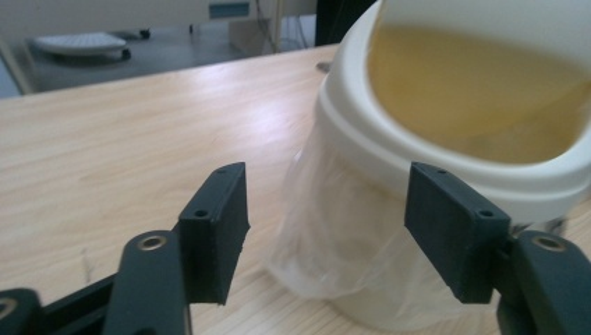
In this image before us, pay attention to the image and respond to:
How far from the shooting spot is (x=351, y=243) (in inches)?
5.81

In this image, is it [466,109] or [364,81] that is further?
[466,109]

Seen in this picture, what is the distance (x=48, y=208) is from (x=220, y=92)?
24.3 centimetres

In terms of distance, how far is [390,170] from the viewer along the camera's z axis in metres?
0.12

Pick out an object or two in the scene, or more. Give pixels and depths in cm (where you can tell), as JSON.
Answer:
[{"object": "liner", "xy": [349, 231], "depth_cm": 14.6}, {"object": "bin", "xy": [445, 151]}]

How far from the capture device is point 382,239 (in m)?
0.14

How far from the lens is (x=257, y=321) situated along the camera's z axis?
0.649 feet

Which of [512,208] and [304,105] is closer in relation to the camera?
[512,208]

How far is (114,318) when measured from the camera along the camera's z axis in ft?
0.16

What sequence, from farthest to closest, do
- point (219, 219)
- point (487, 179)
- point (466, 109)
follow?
1. point (466, 109)
2. point (487, 179)
3. point (219, 219)

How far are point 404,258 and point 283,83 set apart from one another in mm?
376

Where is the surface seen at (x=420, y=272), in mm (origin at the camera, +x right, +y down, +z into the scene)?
(56, 48, 136)

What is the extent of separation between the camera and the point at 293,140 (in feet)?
1.16

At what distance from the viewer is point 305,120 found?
39.1cm

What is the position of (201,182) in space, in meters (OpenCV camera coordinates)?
(-0.089, 0.014, 0.286)

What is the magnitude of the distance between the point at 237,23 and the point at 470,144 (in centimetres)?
215.8

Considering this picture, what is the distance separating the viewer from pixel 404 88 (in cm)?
16.1

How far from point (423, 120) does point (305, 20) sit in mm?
1917
